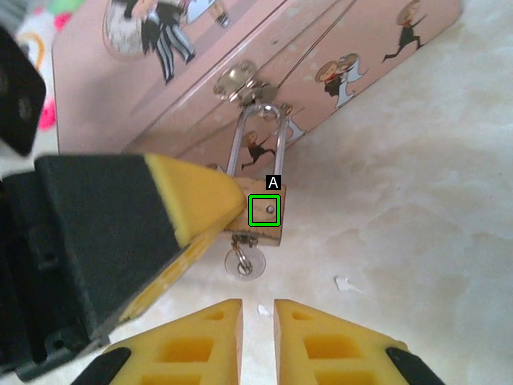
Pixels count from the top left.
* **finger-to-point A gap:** 5 cm.
